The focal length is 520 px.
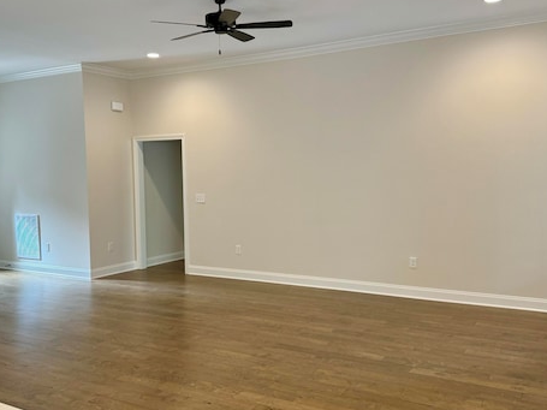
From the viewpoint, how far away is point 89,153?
23.5ft

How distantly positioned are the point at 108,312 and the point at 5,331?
99 centimetres

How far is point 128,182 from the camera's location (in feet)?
25.4

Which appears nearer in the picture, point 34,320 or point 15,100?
point 34,320

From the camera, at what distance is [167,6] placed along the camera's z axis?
4617mm

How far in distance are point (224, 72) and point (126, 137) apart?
188 cm

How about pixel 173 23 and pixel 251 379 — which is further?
pixel 173 23

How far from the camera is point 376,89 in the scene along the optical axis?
232 inches

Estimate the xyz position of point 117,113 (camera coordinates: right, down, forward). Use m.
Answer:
(-2.29, -1.34, 7.57)

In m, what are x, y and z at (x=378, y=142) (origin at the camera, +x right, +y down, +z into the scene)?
(1.20, -0.71, 5.91)

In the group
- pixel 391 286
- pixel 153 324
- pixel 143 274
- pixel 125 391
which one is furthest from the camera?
pixel 143 274

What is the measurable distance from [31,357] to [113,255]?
3.58m

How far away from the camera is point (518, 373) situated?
11.8ft

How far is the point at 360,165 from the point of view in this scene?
603 centimetres

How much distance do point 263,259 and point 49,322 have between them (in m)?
2.73

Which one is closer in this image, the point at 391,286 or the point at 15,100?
the point at 391,286

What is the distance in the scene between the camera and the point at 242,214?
6.91m

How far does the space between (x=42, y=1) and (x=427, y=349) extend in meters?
4.32

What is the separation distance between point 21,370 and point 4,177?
5.12 metres

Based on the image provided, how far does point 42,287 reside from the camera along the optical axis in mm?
6689

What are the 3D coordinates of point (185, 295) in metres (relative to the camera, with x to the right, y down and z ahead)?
(-1.04, 1.07, 6.12)

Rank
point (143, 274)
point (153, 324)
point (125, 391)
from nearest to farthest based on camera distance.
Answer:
1. point (125, 391)
2. point (153, 324)
3. point (143, 274)

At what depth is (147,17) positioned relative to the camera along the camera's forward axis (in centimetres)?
493
